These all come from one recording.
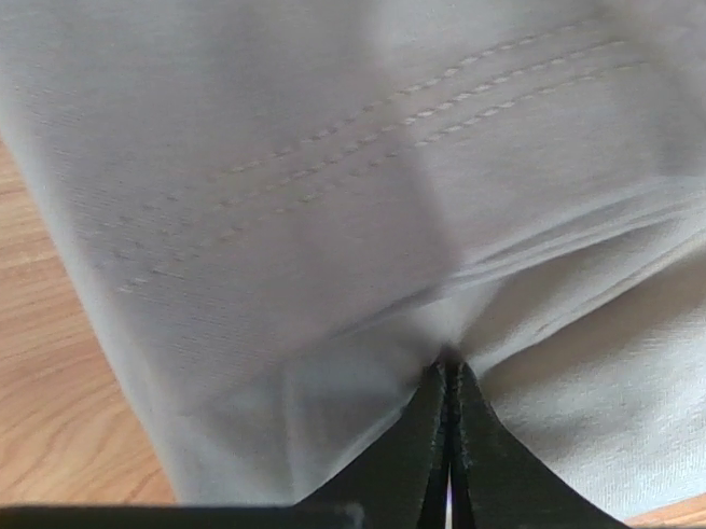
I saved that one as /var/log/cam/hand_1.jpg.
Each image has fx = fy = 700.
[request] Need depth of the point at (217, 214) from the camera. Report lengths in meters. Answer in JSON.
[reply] {"result_m": 0.130}
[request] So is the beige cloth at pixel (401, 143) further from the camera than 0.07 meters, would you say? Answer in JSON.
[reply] {"result": true}
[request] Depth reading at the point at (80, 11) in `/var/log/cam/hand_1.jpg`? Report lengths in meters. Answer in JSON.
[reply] {"result_m": 0.112}
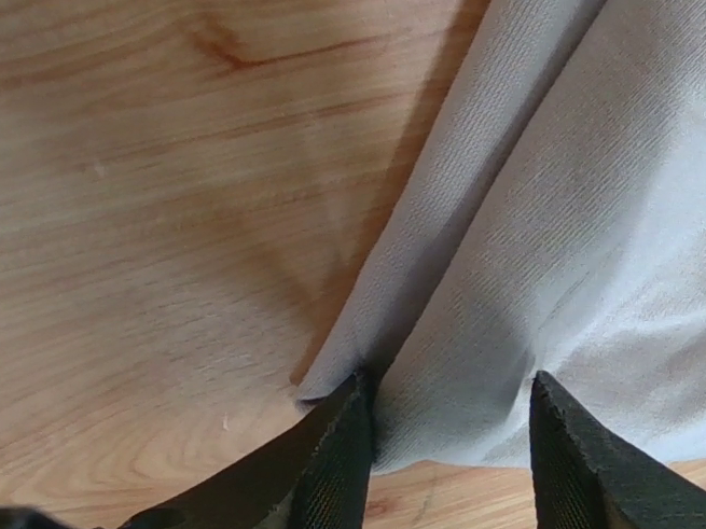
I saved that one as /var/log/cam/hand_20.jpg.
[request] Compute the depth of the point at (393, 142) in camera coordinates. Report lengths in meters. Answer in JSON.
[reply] {"result_m": 0.115}
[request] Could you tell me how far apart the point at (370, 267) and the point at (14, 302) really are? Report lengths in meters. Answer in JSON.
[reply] {"result_m": 0.058}
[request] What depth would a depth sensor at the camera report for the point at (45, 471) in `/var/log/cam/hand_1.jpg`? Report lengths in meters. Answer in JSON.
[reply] {"result_m": 0.159}
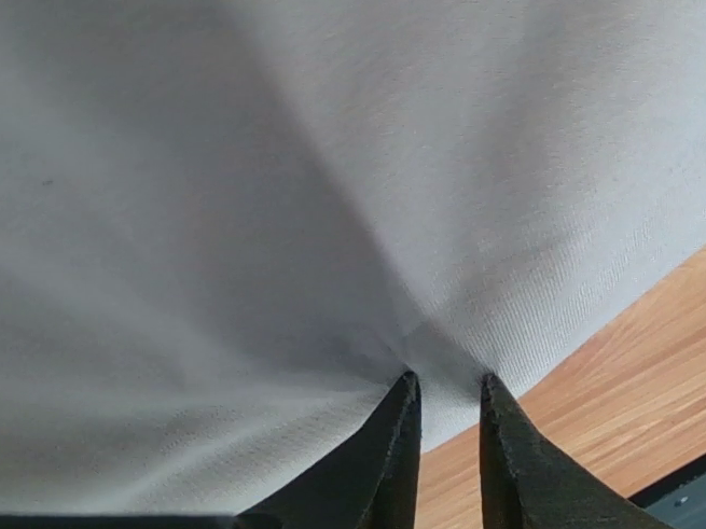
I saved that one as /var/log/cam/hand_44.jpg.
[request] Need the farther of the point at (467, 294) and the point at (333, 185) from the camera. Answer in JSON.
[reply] {"result": "point at (467, 294)"}
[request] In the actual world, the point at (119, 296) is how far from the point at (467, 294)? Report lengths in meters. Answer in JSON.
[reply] {"result_m": 0.077}
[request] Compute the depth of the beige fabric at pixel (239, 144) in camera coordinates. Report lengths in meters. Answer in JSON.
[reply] {"result_m": 0.128}
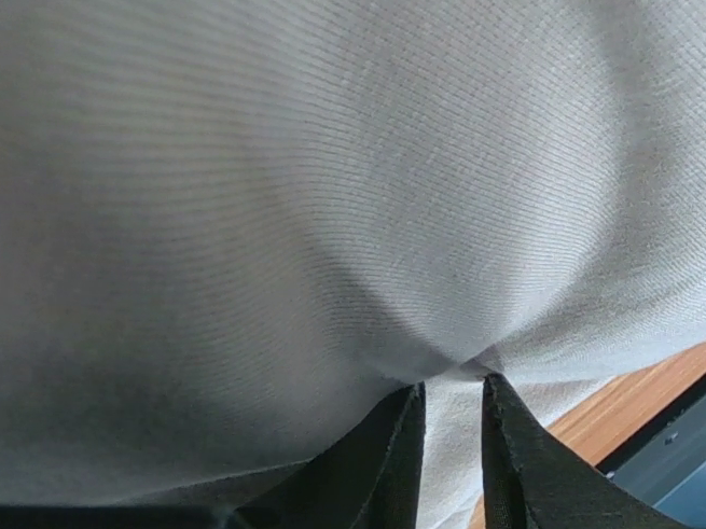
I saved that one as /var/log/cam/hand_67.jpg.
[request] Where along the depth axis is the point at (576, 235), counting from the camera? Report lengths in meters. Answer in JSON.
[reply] {"result_m": 0.141}
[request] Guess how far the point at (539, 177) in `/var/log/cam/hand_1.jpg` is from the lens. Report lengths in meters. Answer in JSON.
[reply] {"result_m": 0.131}
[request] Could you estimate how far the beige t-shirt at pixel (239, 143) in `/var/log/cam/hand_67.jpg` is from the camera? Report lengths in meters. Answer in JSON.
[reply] {"result_m": 0.094}
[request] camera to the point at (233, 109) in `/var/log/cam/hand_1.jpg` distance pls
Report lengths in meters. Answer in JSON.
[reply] {"result_m": 0.123}
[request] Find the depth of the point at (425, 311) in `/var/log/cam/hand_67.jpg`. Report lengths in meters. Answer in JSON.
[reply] {"result_m": 0.138}
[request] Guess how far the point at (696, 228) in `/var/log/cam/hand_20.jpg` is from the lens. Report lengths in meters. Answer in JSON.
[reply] {"result_m": 0.142}
